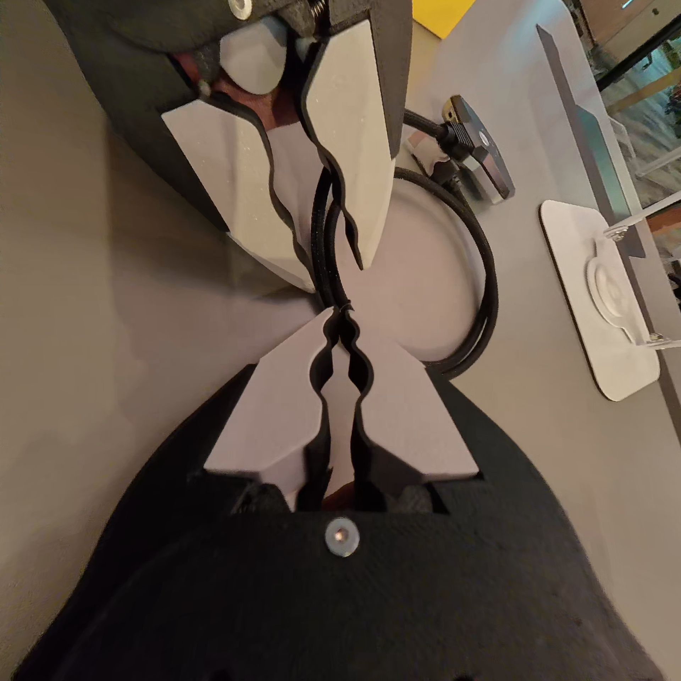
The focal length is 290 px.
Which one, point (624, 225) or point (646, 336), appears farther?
point (646, 336)

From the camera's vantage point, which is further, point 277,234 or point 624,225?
point 624,225

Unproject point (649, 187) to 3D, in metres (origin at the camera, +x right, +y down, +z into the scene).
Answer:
(3.305, -1.640, 3.055)

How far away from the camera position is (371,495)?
147 millimetres

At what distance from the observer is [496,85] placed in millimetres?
333

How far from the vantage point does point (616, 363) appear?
307mm

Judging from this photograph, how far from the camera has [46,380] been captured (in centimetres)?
10.6

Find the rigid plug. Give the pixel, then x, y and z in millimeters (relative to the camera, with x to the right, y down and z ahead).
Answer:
(458, 137), at (86, -148, 208)

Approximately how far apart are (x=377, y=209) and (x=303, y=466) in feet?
0.356

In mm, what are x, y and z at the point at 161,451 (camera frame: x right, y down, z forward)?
(-42, 26, 67)

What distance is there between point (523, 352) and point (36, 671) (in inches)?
11.26

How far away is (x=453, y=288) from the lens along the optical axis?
22.1 cm

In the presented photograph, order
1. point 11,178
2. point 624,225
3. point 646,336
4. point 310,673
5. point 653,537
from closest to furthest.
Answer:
point 310,673, point 11,178, point 653,537, point 624,225, point 646,336

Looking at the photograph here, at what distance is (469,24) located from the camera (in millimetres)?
334

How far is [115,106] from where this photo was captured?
0.275 ft

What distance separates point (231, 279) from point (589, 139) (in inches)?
23.47

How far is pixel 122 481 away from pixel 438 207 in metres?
0.263

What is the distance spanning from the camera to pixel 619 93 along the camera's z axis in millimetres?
3175
